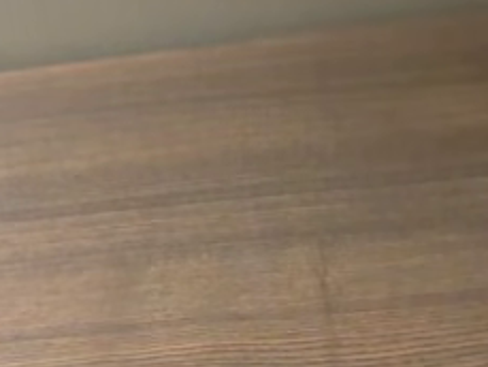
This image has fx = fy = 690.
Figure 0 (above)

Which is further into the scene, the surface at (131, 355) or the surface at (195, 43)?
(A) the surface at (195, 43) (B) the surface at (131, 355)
(A) the surface at (195, 43)
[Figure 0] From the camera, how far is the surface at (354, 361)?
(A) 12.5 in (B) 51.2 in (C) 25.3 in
(A) 12.5 in
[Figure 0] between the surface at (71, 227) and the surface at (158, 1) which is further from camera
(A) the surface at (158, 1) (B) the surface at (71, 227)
(A) the surface at (158, 1)
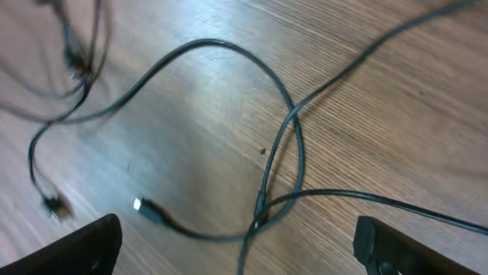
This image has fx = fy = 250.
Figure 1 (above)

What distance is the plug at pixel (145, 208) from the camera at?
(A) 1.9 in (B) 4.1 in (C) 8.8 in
(C) 8.8 in
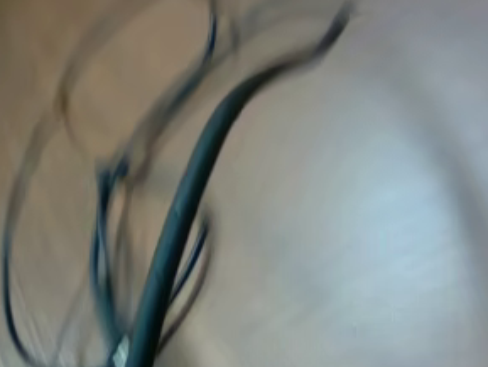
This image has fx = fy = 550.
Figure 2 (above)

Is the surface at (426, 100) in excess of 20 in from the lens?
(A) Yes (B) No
(B) No
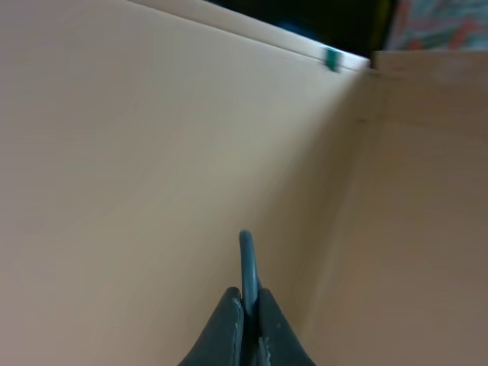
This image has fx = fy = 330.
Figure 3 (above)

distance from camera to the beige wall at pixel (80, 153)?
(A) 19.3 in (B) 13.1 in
(A) 19.3 in
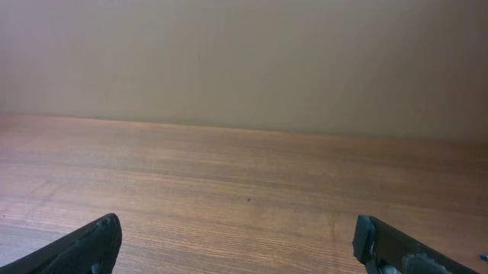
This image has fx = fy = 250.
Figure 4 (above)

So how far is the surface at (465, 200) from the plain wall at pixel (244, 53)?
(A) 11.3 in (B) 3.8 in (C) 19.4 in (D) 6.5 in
(C) 19.4 in
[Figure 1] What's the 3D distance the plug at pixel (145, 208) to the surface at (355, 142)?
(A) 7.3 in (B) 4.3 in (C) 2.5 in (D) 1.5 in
(A) 7.3 in
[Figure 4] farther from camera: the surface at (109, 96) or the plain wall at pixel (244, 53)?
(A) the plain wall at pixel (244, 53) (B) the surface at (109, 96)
(B) the surface at (109, 96)
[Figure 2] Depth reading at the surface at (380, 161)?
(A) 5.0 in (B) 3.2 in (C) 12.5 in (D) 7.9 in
(D) 7.9 in
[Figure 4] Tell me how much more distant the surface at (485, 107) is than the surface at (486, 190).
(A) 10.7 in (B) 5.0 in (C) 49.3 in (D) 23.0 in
(B) 5.0 in
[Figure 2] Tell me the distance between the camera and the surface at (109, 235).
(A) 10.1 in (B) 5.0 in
(A) 10.1 in
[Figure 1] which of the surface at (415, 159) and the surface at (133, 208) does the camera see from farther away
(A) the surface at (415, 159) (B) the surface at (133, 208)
(B) the surface at (133, 208)
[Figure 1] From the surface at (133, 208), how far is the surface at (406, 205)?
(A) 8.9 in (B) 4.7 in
(A) 8.9 in
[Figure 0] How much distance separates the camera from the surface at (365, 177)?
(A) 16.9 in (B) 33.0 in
(A) 16.9 in
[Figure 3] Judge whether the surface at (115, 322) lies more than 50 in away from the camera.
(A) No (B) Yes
(A) No
